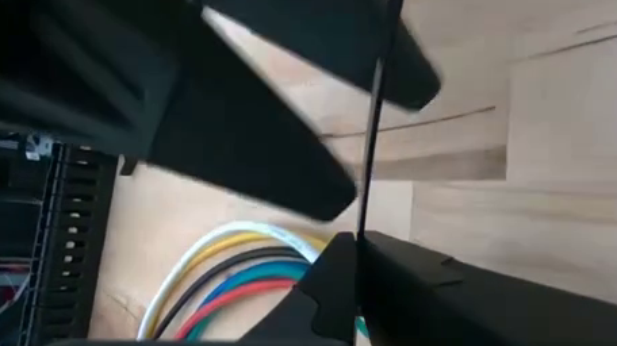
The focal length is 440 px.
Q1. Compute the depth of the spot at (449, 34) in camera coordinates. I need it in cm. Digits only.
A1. 14.1

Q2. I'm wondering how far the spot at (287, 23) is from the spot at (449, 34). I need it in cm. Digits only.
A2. 5.4

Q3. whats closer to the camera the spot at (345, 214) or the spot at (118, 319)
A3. spot at (345, 214)

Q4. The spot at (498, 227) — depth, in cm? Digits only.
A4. 12.1

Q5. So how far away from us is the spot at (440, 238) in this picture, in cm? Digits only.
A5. 13.5

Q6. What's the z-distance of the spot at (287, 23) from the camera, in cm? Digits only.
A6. 12.5

